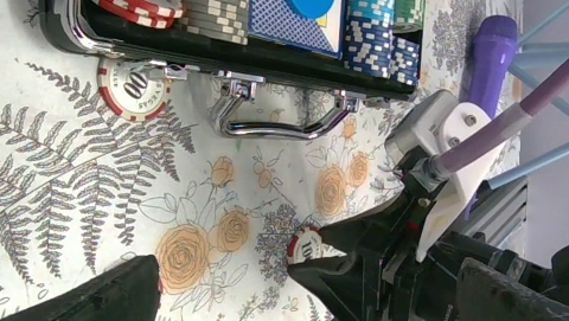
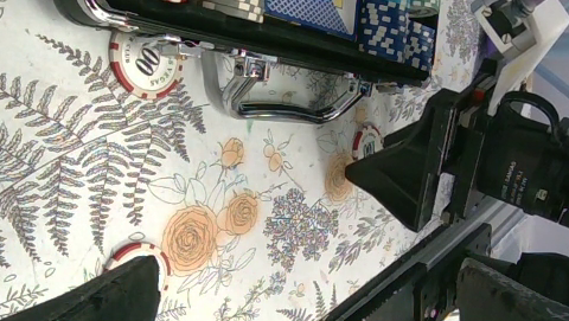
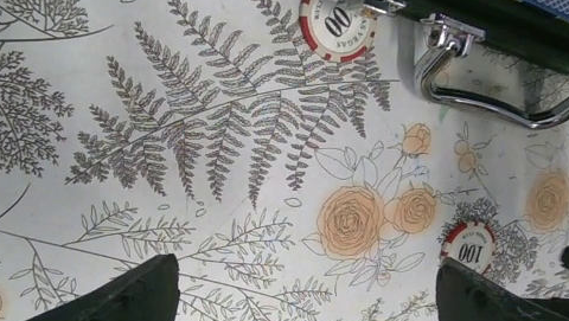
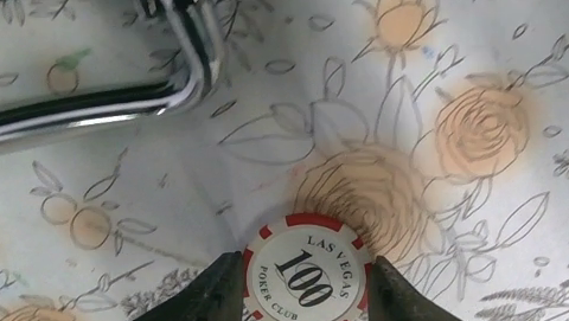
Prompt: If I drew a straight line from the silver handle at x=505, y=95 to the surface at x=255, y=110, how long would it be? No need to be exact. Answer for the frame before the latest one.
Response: ~0.15 m

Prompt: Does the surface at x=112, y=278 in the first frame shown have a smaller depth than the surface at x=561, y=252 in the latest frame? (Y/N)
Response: Y

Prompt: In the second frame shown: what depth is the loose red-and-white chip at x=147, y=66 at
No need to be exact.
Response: ~0.26 m

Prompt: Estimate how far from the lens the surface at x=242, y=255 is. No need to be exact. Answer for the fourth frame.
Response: ~0.14 m

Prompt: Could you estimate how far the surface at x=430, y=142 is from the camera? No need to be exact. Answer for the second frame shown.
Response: ~0.31 m

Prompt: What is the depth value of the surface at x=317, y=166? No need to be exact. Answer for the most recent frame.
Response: ~0.14 m

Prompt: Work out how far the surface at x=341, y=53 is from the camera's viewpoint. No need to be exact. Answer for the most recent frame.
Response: ~0.14 m

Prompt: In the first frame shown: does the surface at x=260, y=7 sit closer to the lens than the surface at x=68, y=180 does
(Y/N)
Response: N

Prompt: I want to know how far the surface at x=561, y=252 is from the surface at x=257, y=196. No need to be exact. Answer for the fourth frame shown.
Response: ~0.09 m

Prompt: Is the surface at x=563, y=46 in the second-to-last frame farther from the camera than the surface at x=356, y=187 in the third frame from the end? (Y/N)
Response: N

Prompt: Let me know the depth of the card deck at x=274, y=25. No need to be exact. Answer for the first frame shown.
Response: ~0.30 m

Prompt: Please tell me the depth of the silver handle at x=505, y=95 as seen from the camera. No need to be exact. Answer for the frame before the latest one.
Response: ~0.29 m

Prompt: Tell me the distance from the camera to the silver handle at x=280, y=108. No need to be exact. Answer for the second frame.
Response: ~0.33 m

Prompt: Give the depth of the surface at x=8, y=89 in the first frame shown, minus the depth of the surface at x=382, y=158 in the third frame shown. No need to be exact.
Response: -0.05 m

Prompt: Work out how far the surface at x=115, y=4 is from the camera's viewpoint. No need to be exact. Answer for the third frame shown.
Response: ~0.21 m

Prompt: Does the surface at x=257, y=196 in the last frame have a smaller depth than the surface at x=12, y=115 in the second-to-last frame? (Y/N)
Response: Y

